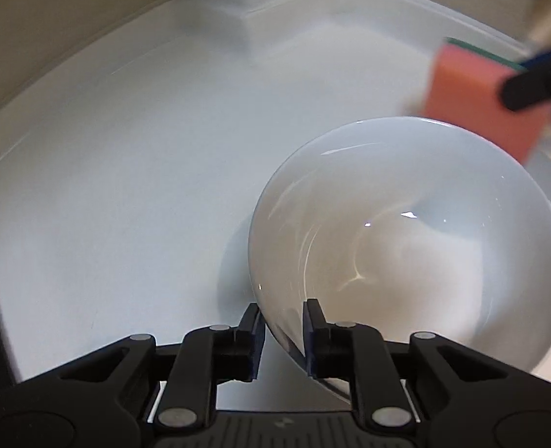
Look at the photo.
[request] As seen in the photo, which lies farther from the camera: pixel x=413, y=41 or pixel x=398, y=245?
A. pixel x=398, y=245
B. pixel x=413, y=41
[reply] B. pixel x=413, y=41
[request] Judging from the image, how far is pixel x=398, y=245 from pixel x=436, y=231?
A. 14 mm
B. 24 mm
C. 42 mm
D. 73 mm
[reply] B. 24 mm
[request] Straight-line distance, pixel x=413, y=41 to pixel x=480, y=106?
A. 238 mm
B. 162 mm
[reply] A. 238 mm
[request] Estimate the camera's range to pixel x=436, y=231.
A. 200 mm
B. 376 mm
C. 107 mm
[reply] A. 200 mm
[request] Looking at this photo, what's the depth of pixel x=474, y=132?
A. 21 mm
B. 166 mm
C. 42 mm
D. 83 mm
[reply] B. 166 mm
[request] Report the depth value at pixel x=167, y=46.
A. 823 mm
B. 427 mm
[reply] B. 427 mm
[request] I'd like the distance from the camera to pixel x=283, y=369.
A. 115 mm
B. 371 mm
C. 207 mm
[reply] C. 207 mm
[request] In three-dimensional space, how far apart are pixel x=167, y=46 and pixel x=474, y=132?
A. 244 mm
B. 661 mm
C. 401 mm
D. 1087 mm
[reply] C. 401 mm
